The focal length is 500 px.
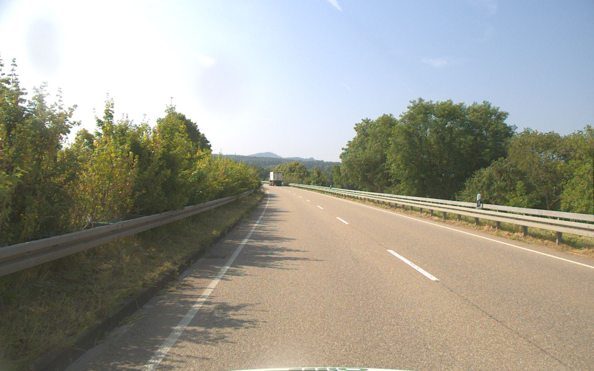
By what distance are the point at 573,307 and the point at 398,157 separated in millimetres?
67230

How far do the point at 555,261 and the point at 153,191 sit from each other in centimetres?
863

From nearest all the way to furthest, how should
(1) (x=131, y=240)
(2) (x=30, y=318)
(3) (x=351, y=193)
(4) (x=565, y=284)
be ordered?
1. (2) (x=30, y=318)
2. (4) (x=565, y=284)
3. (1) (x=131, y=240)
4. (3) (x=351, y=193)

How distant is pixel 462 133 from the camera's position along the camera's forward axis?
72076 millimetres

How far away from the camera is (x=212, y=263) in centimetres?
987

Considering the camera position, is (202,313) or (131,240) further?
(131,240)

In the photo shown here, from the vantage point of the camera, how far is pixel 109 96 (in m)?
10.3

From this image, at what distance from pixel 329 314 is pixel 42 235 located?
365 centimetres

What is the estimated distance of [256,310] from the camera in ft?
20.3

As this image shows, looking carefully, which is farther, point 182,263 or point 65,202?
point 182,263

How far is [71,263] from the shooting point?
6.73m

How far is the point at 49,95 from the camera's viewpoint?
6.40 meters

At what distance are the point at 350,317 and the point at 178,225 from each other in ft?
25.9

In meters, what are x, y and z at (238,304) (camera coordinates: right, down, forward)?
(-0.83, 1.51, 6.49)

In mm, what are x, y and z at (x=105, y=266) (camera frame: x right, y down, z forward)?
(-2862, 1171, 7257)

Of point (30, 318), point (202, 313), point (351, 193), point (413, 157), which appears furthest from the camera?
point (413, 157)

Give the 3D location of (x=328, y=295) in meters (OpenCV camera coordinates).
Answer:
(0.37, 1.53, 7.08)

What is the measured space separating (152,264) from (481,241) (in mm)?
9945

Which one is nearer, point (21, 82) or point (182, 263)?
point (21, 82)

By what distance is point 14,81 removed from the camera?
6.74 meters

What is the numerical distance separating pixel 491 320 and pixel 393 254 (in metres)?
5.63

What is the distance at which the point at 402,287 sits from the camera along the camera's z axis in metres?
7.67

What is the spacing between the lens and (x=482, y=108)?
7423cm
